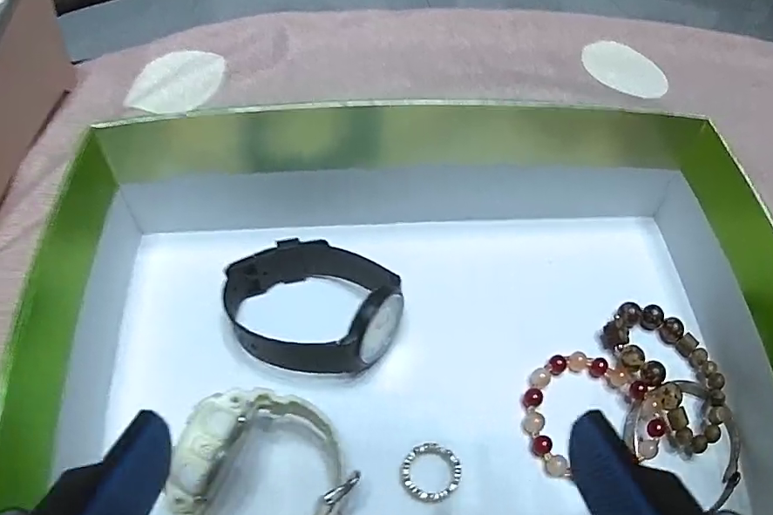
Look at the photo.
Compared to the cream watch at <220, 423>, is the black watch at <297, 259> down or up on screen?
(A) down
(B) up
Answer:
B
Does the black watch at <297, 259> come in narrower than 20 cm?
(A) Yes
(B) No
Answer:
A
